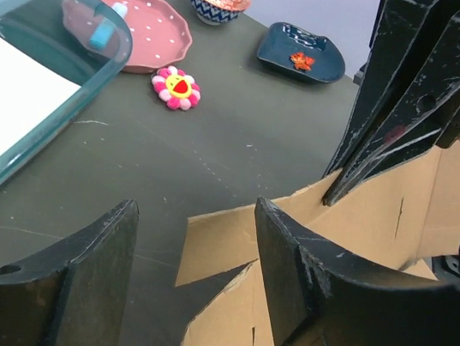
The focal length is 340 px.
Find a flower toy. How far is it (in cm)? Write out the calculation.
Position in the image: (176, 87)
Endpoints: (158, 70), (195, 106)
Span in the image = sqrt((195 - 158)^2 + (106 - 70)^2) = 52 px
Physical span: about 7.3 cm
Depth = focal length * physical span / span in the image = 340 * 7.3 / 52 = 47.7 cm
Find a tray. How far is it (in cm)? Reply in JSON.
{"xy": [160, 33], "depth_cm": 54.0}
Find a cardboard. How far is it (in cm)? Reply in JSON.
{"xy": [400, 219], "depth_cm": 37.2}
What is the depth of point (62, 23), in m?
0.459
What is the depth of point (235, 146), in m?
0.472
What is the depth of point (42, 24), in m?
0.460
